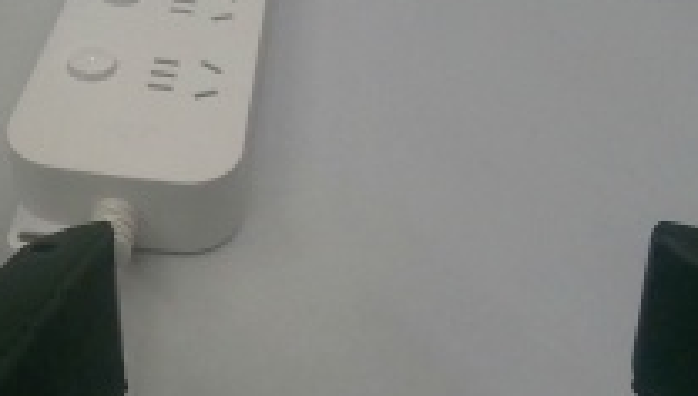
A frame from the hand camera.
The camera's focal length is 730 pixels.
Depth comparison between point (401, 293) and point (642, 102): which is farther?
Point (642, 102)
Need depth of point (179, 38) from the camera. No need to be exact.
10 inches
Which is nearest the camera out of point (68, 364) and point (612, 333)?
Point (68, 364)
From where this photo was taken, how far away is point (166, 145)? No need to be exact.
8 inches
